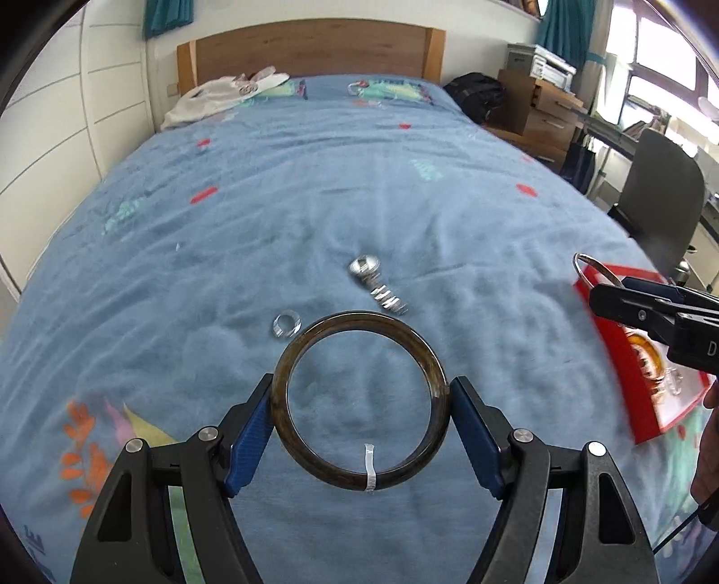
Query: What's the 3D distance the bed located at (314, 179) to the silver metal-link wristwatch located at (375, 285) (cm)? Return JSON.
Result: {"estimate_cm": 21.6}
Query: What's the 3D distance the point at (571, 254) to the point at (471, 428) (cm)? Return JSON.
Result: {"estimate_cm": 34.9}
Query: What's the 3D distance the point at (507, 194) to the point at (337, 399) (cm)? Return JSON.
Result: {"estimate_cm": 42.3}
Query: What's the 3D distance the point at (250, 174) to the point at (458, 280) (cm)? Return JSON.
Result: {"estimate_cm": 34.3}
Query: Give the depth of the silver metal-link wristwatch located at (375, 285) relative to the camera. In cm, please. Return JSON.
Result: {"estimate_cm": 23.2}
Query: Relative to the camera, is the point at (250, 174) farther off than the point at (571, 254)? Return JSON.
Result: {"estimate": true}
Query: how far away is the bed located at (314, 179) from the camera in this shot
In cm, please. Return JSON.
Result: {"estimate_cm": 35.5}
